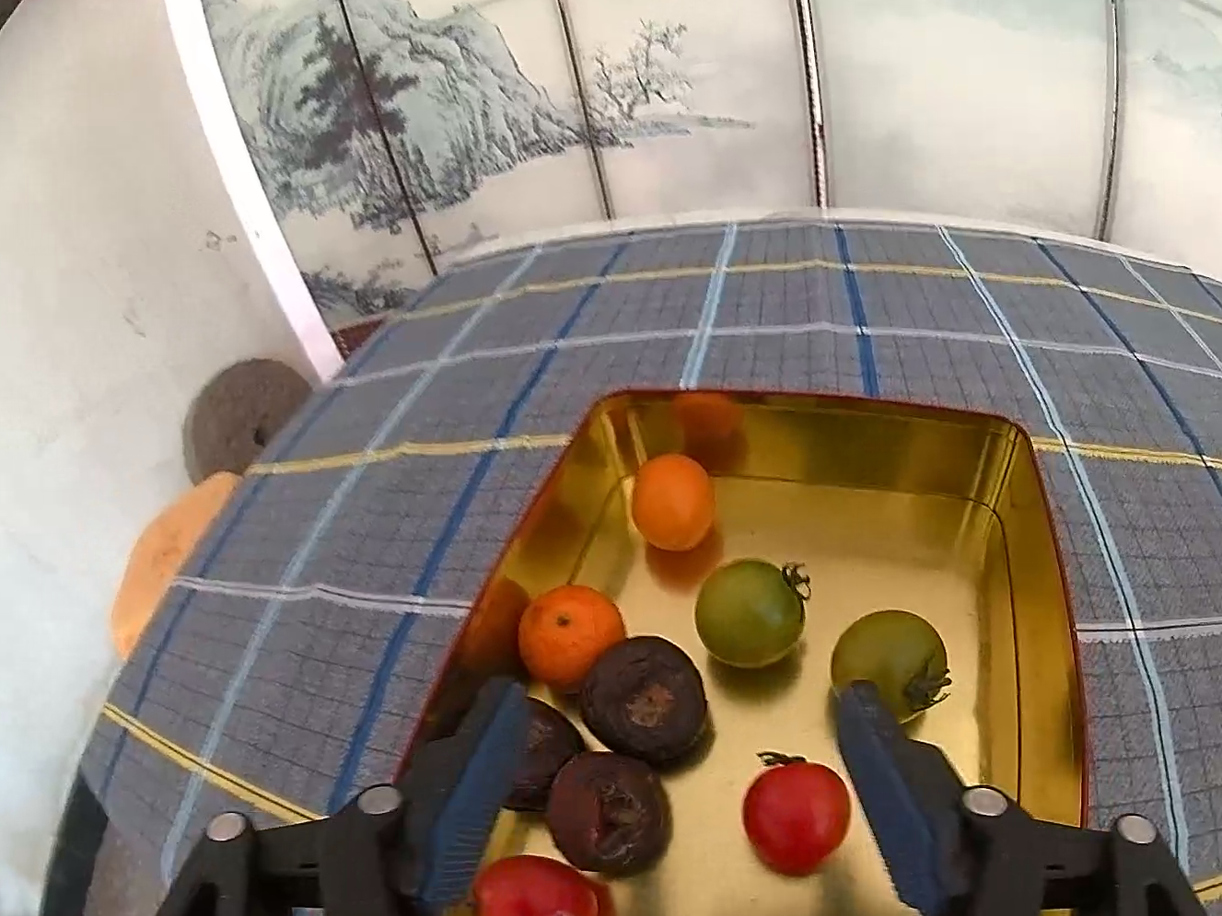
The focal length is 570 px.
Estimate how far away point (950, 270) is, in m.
0.383
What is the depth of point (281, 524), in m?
0.299
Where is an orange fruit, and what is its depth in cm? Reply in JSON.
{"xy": [674, 502], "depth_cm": 21.4}
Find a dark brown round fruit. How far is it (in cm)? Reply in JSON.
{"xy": [608, 809], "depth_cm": 14.2}
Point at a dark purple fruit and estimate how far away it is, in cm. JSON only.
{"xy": [551, 743], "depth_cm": 16.2}
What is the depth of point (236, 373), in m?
1.141
